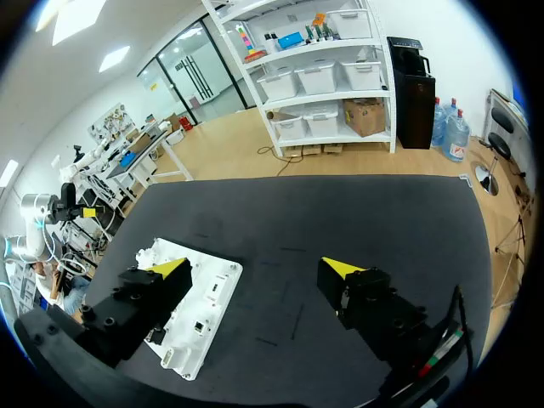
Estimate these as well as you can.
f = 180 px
- distance the board at pixel (x=208, y=315) to pixel (x=228, y=151): 215 cm
- nearest to cam (pixel (x=392, y=255)|the board at pixel (x=208, y=315)): pixel (x=392, y=255)
- pixel (x=393, y=194) depth value: 27 cm
- pixel (x=223, y=56) depth estimate: 231 cm
- 3D distance between pixel (x=248, y=132) and pixel (x=133, y=212): 205 cm
- pixel (x=149, y=104)/pixel (x=228, y=151) closer to camera: pixel (x=228, y=151)
- closer: pixel (x=133, y=212) or pixel (x=248, y=132): pixel (x=133, y=212)
- 3D dist pixel (x=393, y=194) to pixel (x=149, y=104): 464 cm
